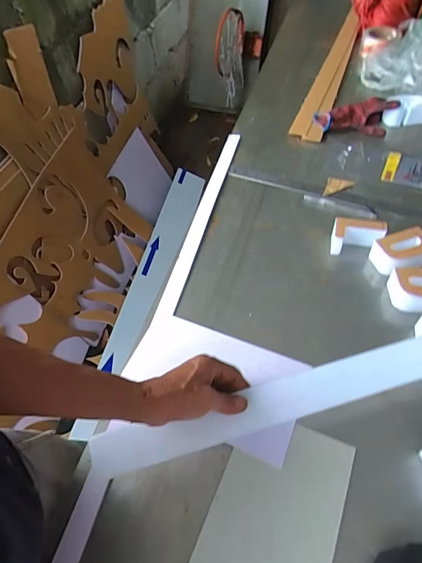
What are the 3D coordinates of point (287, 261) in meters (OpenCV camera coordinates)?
(0.131, -0.034, 0.656)

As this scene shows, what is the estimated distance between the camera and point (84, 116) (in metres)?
1.46

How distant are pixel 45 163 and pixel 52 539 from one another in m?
1.10

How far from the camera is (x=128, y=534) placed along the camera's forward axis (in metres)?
0.43

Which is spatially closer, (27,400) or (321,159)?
(27,400)

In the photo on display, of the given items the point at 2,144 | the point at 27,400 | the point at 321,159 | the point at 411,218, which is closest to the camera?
the point at 27,400

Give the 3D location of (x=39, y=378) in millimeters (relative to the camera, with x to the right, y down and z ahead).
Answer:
(-165, 93, 368)

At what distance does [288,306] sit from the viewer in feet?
1.97

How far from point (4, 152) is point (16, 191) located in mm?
118

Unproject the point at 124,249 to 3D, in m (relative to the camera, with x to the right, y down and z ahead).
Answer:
(-0.367, -0.136, 1.620)

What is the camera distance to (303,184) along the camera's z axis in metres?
0.78

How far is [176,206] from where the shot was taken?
184.7 cm

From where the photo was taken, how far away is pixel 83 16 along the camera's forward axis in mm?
1381

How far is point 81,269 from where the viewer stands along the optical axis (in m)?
1.41

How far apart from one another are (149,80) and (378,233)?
1.64 m

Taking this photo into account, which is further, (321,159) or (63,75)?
(63,75)

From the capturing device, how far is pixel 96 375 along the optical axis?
1.291 ft

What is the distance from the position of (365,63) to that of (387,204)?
0.59m

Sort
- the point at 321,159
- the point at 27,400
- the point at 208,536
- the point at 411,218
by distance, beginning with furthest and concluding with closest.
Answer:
the point at 321,159 > the point at 411,218 > the point at 208,536 > the point at 27,400

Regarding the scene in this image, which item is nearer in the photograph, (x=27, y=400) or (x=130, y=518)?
(x=27, y=400)

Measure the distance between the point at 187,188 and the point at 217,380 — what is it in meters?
1.58

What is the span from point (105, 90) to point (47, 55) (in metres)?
0.35

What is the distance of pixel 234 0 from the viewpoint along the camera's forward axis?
2.39m
